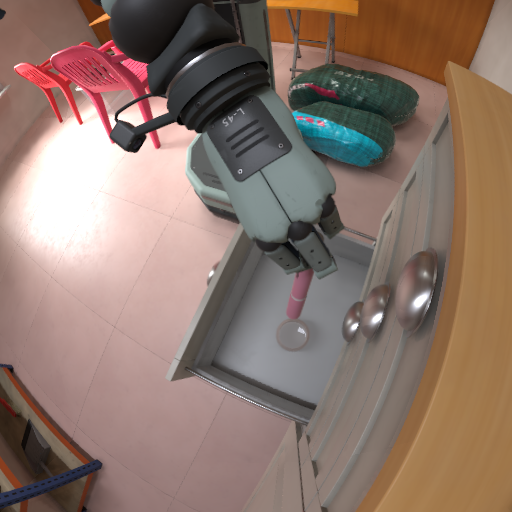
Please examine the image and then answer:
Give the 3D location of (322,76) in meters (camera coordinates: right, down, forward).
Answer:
(0.364, -0.983, 1.182)

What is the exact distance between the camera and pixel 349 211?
1142mm

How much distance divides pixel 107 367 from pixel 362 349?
3.705 feet

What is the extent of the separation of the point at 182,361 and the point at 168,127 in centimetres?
146.7

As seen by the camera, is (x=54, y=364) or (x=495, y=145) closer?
(x=495, y=145)

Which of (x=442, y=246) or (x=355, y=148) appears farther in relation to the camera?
(x=355, y=148)

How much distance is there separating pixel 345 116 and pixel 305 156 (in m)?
1.251

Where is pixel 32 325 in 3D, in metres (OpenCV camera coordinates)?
(-1.329, 0.413, 1.134)

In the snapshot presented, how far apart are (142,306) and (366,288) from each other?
0.949m

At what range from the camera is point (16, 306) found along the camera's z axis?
3.918 feet

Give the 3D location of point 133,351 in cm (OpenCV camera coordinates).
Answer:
(-54.3, 42.3, 103.1)

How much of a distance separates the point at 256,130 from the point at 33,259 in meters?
1.871

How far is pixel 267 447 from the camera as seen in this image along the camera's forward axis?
83.7 cm

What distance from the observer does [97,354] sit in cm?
104.0

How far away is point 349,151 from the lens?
1.116 m

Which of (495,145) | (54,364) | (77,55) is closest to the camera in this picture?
(495,145)

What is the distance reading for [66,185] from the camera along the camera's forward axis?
1.473 meters

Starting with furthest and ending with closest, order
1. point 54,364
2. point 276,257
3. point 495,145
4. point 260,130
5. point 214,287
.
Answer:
point 54,364 → point 214,287 → point 495,145 → point 276,257 → point 260,130

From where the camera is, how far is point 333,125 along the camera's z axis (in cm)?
110.7

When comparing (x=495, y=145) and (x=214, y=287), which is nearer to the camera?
(x=495, y=145)

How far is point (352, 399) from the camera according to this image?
1.080ft

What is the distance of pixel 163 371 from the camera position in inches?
38.91

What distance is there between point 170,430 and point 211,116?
3.798 ft
